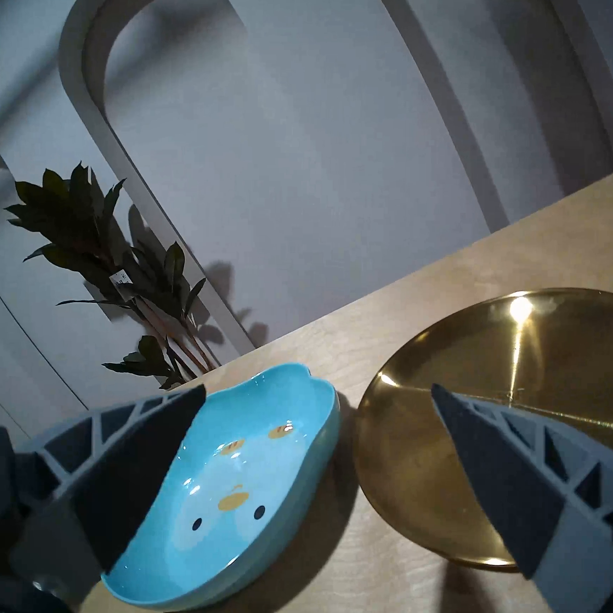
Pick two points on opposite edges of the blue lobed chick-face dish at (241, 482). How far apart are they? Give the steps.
True span ≈ 20.6 cm
Opposite edges: (166, 610), (307, 368)
Apparent span = sqrt((307 - 166)^2 + (610 - 368)^2) = 280 px
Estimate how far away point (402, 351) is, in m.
0.309
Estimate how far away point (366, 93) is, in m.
1.260
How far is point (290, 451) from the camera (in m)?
0.302
